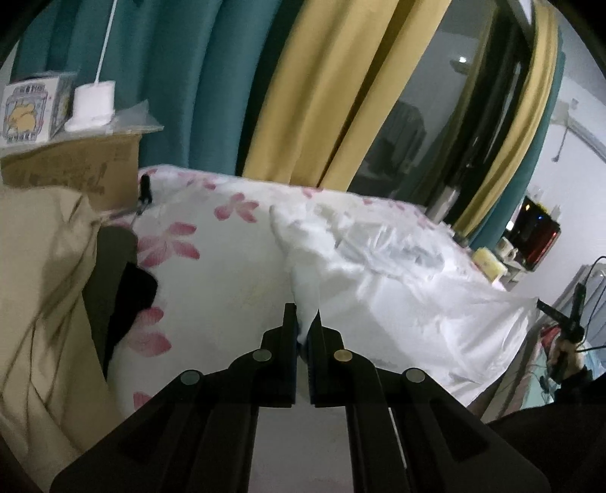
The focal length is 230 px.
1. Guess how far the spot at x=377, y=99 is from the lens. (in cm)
Relative to the camera, the spot at x=377, y=99 sits at a depth of 43.2 cm.
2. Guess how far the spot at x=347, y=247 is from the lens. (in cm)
Relative to the camera, the spot at x=347, y=247 sits at a depth of 43.5 cm.
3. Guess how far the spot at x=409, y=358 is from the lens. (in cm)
Relative to the camera, the spot at x=409, y=358 sits at a depth of 28.7 cm.
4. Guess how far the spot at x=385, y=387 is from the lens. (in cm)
Relative to the camera, the spot at x=385, y=387 sits at a depth of 7.0 cm.
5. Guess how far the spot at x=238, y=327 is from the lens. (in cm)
Relative to the camera, the spot at x=238, y=327 sits at a depth of 25.0 cm.
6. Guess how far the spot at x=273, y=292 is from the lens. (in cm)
Relative to the camera, the spot at x=273, y=292 sits at a depth of 30.7 cm.
